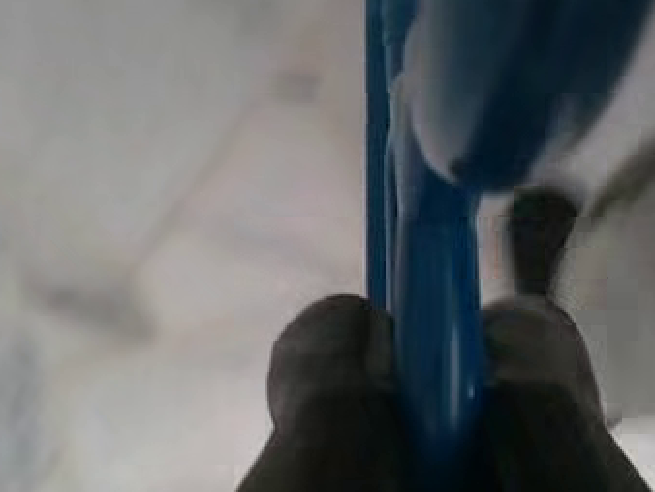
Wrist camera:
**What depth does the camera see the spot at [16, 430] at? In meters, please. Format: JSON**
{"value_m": 0.666}

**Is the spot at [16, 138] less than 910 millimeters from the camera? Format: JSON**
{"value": true}

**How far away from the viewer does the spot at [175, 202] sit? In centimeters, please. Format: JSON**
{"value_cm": 62.8}

